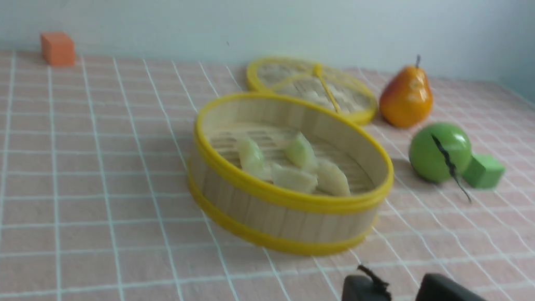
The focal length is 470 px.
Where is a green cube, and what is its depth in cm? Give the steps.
Position in the image: (484, 171)
Opposite edges: (475, 188), (492, 156)
Span in pixels = sqrt((492 - 475)^2 + (188 - 156)^2) = 36 px
Physical span ≈ 5.1 cm
Distance = focal length * physical span / span in pixels = 470 * 5.1 / 36 = 66.6 cm
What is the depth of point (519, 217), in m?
0.626
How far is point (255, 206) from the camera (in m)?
0.452
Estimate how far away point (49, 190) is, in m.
0.472
